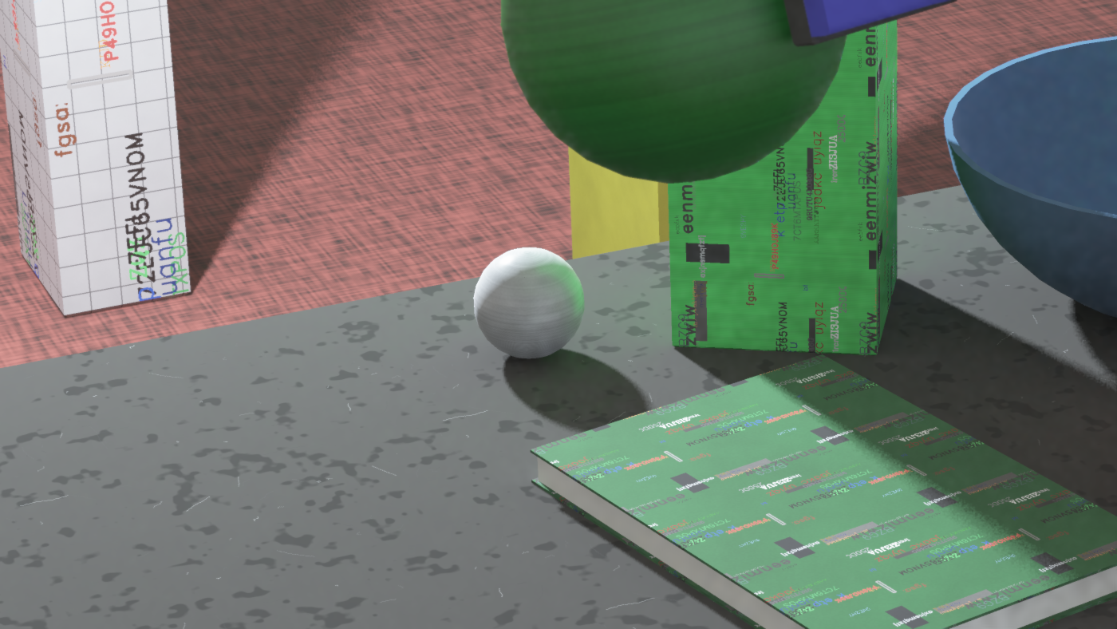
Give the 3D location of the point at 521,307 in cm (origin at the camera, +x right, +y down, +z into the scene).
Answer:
(-1.3, -0.2, 139.2)

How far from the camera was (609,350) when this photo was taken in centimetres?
141.9

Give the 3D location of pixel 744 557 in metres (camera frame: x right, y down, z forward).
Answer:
(0.059, 0.077, 1.245)

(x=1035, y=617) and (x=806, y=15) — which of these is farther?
(x=1035, y=617)

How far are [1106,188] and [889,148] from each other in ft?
0.40

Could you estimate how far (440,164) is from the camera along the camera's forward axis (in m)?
3.46

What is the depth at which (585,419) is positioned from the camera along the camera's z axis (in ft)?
4.49

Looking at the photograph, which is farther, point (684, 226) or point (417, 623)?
point (684, 226)

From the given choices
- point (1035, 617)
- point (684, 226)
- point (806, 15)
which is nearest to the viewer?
point (806, 15)

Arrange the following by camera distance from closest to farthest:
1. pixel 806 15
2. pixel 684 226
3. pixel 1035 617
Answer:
pixel 806 15 → pixel 1035 617 → pixel 684 226

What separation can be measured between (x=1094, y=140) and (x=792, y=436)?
24.7 centimetres

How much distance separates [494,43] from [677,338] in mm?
2331

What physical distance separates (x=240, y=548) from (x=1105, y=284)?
0.32 meters

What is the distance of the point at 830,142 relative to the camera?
1376mm

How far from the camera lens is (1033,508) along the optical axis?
1268 mm

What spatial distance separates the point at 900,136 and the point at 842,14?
2.84 m

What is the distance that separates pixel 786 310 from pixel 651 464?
4.82 inches

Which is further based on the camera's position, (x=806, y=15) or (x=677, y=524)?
(x=677, y=524)

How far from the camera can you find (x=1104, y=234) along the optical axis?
1.36m

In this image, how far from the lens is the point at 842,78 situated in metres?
1.36

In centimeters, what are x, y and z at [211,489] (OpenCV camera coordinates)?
(-11.7, 5.9, 132.9)

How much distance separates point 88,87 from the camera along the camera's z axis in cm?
311.5

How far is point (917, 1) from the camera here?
0.66m
